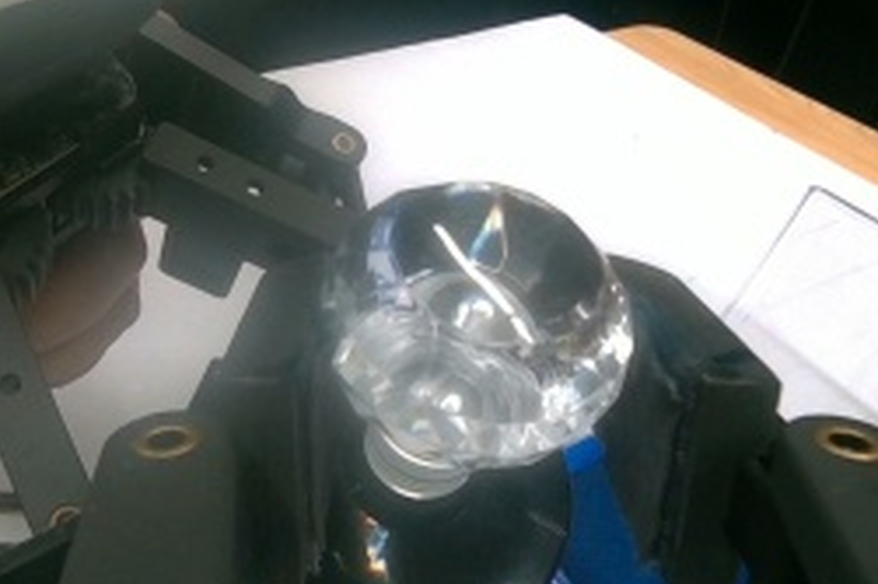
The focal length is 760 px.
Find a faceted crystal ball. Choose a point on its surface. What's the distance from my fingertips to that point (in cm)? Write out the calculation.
Where the fingertips would meet: pixel (461, 341), depth ≈ 11.2 cm
Faceted crystal ball: pixel (477, 305), depth ≈ 7.9 cm
Forward = object depth − fingertip depth = 7.9 − 11.2 = -3.3 cm
Right of the fingertips ≈ -0.1 cm
Down from the fingertips ≈ -0.6 cm
Distance = √(forward² + right² + down²) = √((-3.3)² + (-0.1)² + (-0.6)²) = 3.4 cm
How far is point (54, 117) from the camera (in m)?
0.126
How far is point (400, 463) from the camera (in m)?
0.094
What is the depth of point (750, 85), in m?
0.534
